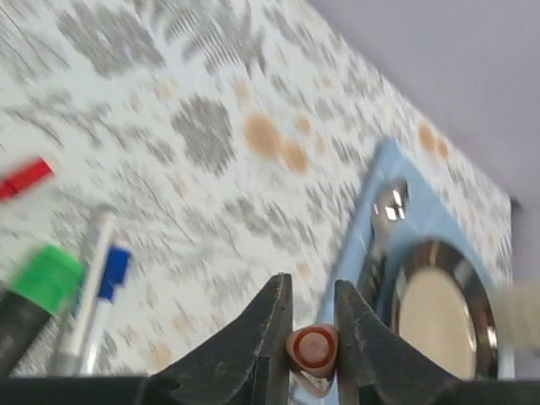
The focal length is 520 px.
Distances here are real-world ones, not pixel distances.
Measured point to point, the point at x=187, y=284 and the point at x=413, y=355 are 0.288m apart.
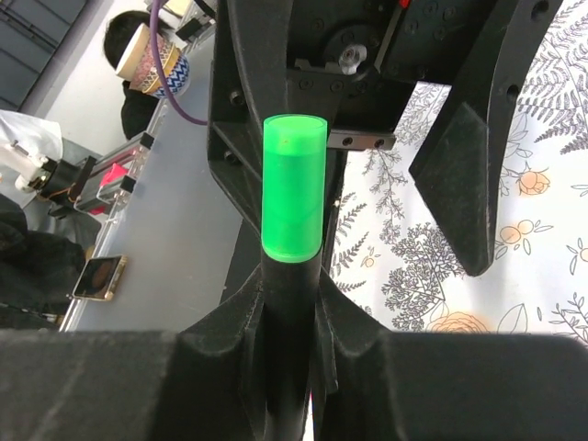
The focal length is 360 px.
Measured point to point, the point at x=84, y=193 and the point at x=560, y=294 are 0.952m apart.
